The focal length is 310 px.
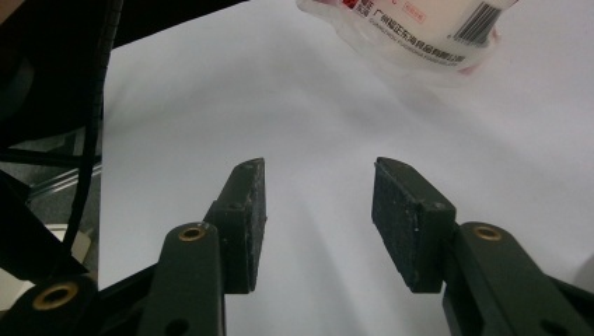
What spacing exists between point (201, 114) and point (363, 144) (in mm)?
148

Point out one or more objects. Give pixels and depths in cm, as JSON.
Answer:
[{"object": "barcode", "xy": [482, 23], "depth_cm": 16.3}]

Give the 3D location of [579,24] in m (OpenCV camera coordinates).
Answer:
(0.234, -0.118, 0.251)

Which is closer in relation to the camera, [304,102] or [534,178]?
[534,178]

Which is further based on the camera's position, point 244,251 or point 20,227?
point 20,227

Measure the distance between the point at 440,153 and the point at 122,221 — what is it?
0.755 feet

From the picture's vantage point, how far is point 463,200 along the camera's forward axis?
182 mm

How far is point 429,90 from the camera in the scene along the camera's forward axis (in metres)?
0.239

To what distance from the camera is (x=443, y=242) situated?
74mm

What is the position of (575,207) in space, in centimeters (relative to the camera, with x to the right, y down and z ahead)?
(15.4, 2.2, 16.7)

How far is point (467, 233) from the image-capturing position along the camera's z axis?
6.8 cm

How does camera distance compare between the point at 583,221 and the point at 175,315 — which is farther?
the point at 583,221

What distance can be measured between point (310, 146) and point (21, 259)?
37.9 cm

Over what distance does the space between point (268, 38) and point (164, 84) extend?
0.390 ft

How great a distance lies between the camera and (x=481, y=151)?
0.199 meters

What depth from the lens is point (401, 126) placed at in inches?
8.80

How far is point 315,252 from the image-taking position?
0.593 feet

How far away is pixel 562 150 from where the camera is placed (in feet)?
0.620
